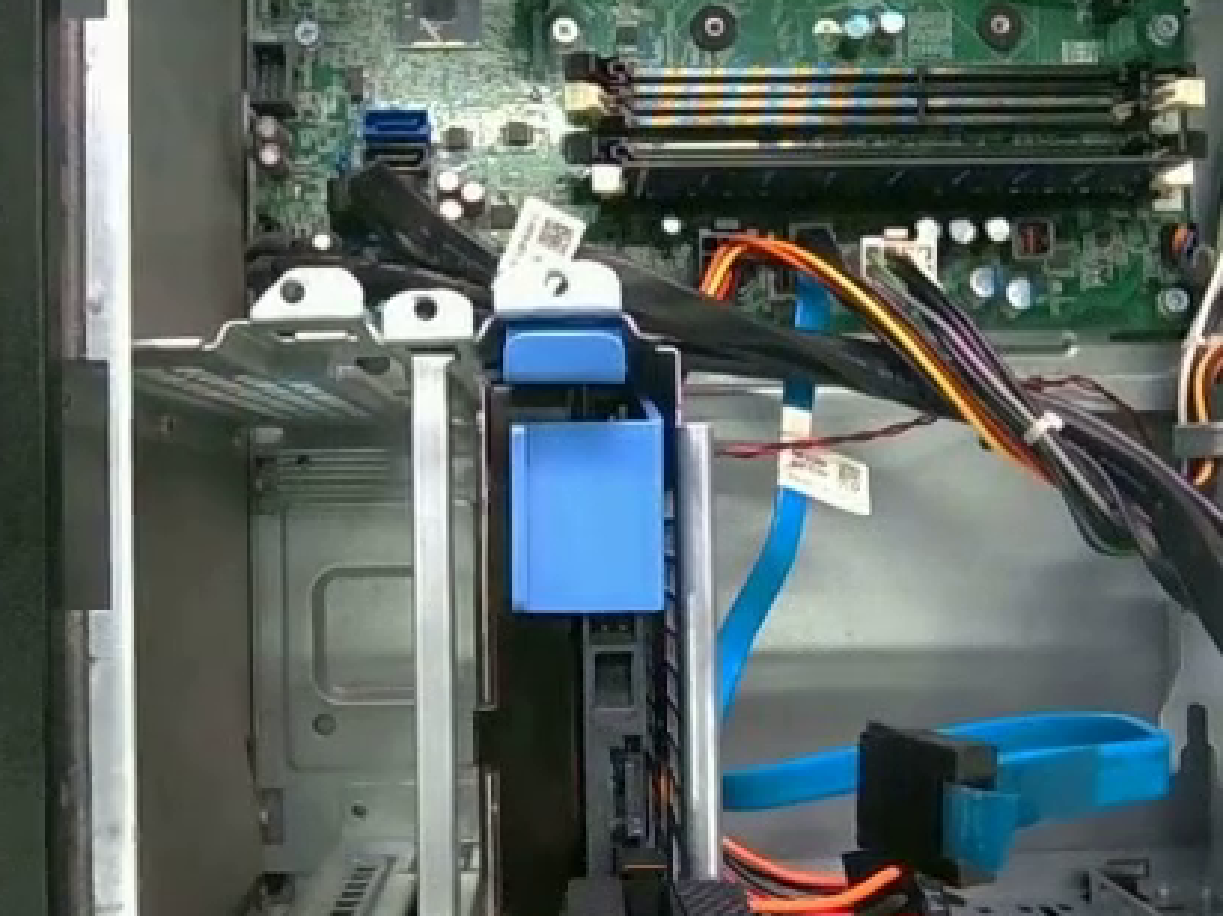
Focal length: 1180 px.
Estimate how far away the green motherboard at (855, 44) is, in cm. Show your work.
Real size ~ 24.3 cm
Endpoints: (251, 44), (1185, 44)
Size in pixels = 1185 - 251 = 934 px
Distance = focal length * real size / size in pixels = 1180 * 24.3 / 934 = 30.7 cm
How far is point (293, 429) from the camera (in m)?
0.309
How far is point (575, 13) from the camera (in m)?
0.306
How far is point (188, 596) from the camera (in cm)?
25.1
